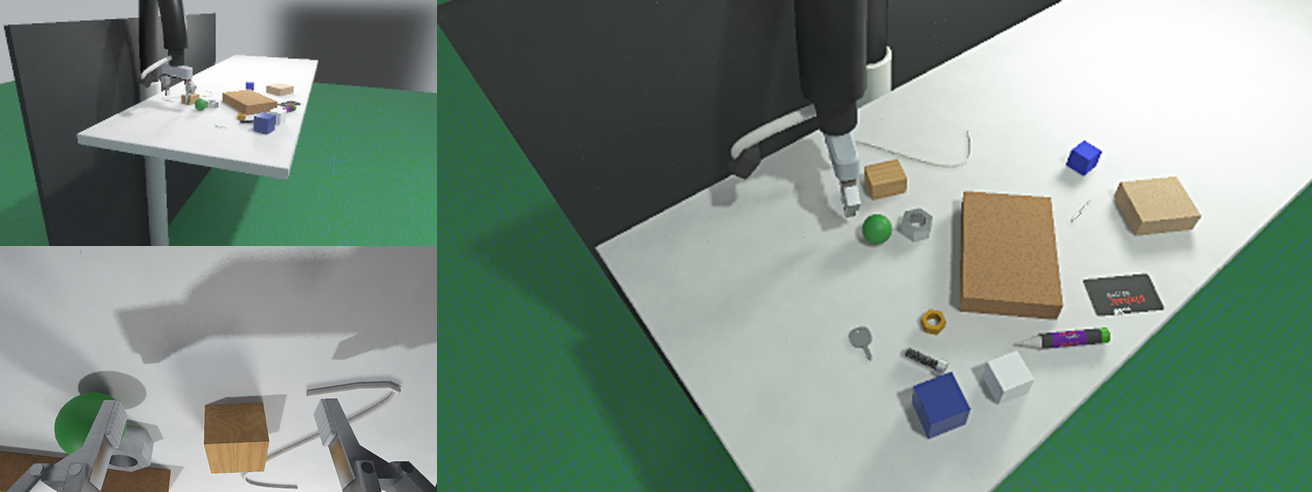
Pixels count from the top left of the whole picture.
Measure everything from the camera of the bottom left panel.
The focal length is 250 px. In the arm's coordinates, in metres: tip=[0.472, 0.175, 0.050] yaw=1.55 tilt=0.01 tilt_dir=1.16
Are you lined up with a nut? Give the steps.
Nut: at (134, 448)
Spot straight below the gripper: (219, 365)
Gap right in the image ≈ -0.065 m
Gap up in the image ≈ -0.071 m
Image right, in the arm's axes = (cos(yaw), sin(yaw)) = (cos(1.55), sin(1.55)) = (0.021, 1.000)
Image up, in the arm's axes = (-sin(yaw), cos(yaw)) = (-1.000, 0.021)
Move = gap right · image right + gap up · image up = -0.065 · (0.021, 1.000) + (-0.071) · (-1.000, 0.021) = (0.070, -0.066) m
New position = tip + move = (0.472, 0.175) + (0.070, -0.066) = (0.542, 0.109) m
Length of the move = √(0.070² + (-0.066)²) = 0.096 m
Lined up (within 0.02 m)? 0.096 ≥ 0.02, so no
